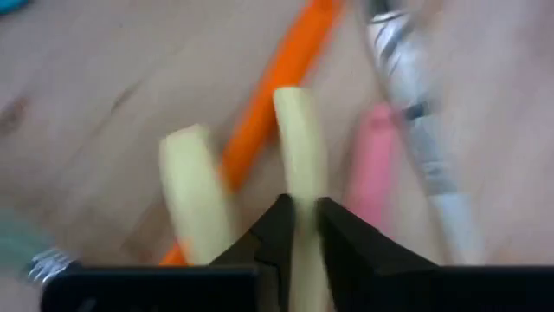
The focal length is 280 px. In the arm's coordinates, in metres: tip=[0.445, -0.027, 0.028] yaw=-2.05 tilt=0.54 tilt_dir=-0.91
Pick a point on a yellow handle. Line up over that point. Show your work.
Yellow handle: at (299, 187)
Where the gripper would land: (305, 207)
Gap right in the image ≈ -0.003 m
Gap up in the image ≈ 0.008 m
Image right, in the arm's axes = (cos(yaw), sin(yaw)) = (cos(-2.05), sin(-2.05)) = (-0.461, -0.887)
Image up, in the arm's axes = (-sin(yaw), cos(yaw)) = (0.887, -0.461)
Move = gap right · image right + gap up · image up = -0.003 · (-0.461, -0.887) + 0.008 · (0.887, -0.461) = (0.008, -0.001) m
New position = tip + move = (0.445, -0.027) + (0.008, -0.001) = (0.453, -0.028) m
Distance to move = √(0.008² + (-0.001)²) = 0.008 m
Lined up to begin with (within 0.02 m)? 0.008 < 0.02, so yes
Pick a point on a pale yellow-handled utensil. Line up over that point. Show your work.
Pale yellow-handled utensil: at (297, 138)
Where the gripper would land: (305, 207)
Gap right in the image ≈ -0.003 m
Gap up in the image ≈ 0.027 m
Image right, in the arm's axes = (cos(yaw), sin(yaw)) = (cos(-2.05), sin(-2.05)) = (-0.461, -0.887)
Image up, in the arm's axes = (-sin(yaw), cos(yaw)) = (0.887, -0.461)
Move = gap right · image right + gap up · image up = -0.003 · (-0.461, -0.887) + 0.027 · (0.887, -0.461) = (0.025, -0.010) m
New position = tip + move = (0.445, -0.027) + (0.025, -0.010) = (0.470, -0.037) m
Distance to move = √(0.025² + (-0.010)²) = 0.027 m
Lined up to begin with (within 0.02 m)? 0.027 ≥ 0.02, so no
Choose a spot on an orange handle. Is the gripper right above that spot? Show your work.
Orange handle: at (289, 61)
Where the gripper would land: (305, 207)
Gap right in the image ≈ -0.005 m
Gap up in the image ≈ 0.060 m
Image right, in the arm's axes = (cos(yaw), sin(yaw)) = (cos(-2.05), sin(-2.05)) = (-0.461, -0.887)
Image up, in the arm's axes = (-sin(yaw), cos(yaw)) = (0.887, -0.461)
Move = gap right · image right + gap up · image up = -0.005 · (-0.461, -0.887) + 0.060 · (0.887, -0.461) = (0.056, -0.023) m
New position = tip + move = (0.445, -0.027) + (0.056, -0.023) = (0.501, -0.050) m
Distance to move = √(0.056² + (-0.023)²) = 0.061 m
Lined up (within 0.02 m)? 0.061 ≥ 0.02, so no
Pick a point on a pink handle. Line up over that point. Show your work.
Pink handle: at (376, 165)
Where the gripper would land: (305, 207)
Gap right in the image ≈ 0.035 m
Gap up in the image ≈ 0.018 m
Image right, in the arm's axes = (cos(yaw), sin(yaw)) = (cos(-2.05), sin(-2.05)) = (-0.461, -0.887)
Image up, in the arm's axes = (-sin(yaw), cos(yaw)) = (0.887, -0.461)
Move = gap right · image right + gap up · image up = 0.035 · (-0.461, -0.887) + 0.018 · (0.887, -0.461) = (0.000, -0.039) m
New position = tip + move = (0.445, -0.027) + (0.000, -0.039) = (0.445, -0.066) m
Distance to move = √(0.000² + (-0.039)²) = 0.039 m
Lined up to begin with (within 0.02 m)? 0.039 ≥ 0.02, so no
